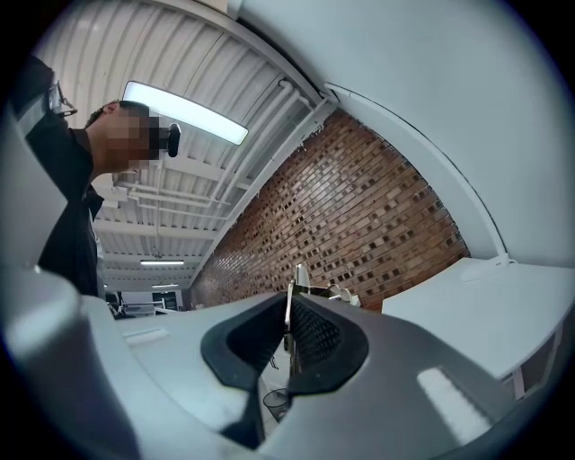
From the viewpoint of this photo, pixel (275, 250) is 1.554 m away.
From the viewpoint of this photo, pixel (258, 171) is 2.098 m away.
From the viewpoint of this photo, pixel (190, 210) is 2.202 m away.
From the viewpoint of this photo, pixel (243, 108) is 1.251 m away.
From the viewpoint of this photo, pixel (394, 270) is 0.771 m away.
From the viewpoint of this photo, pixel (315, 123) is 1.357 m away.
